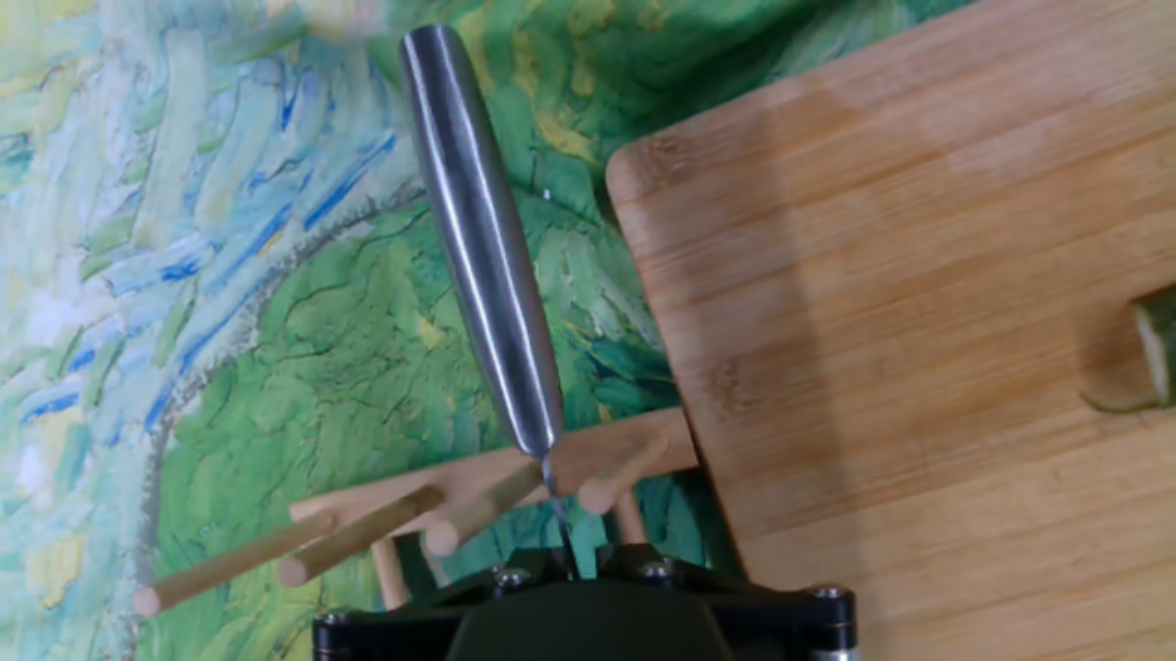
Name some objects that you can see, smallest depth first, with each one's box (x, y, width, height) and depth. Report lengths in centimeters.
- wooden cutting board: [608, 0, 568, 661], 26.5 cm
- wooden rack: [132, 408, 566, 209], 30.4 cm

